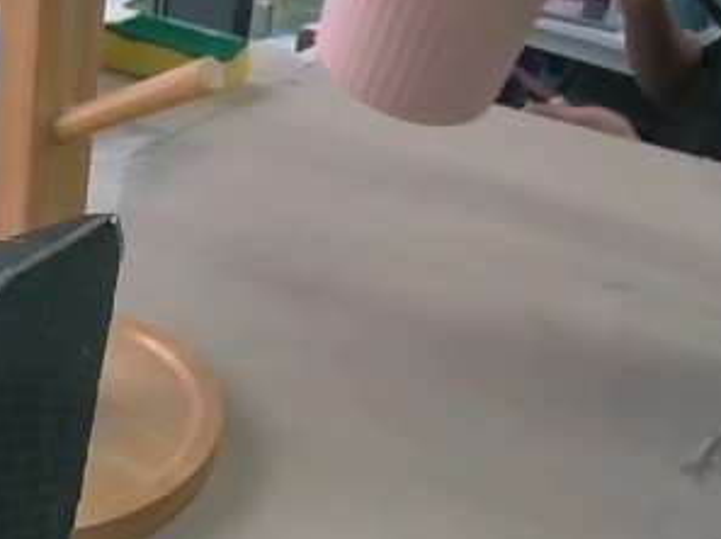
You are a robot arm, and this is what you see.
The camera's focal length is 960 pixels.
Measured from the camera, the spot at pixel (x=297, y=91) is 72 centimetres away.
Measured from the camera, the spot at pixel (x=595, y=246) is 54 centimetres away.
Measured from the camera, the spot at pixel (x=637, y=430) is 38 centimetres away.
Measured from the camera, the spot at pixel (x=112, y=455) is 29 centimetres away.
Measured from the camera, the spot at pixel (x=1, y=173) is 26 centimetres away.
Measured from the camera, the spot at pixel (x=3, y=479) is 7 centimetres away.
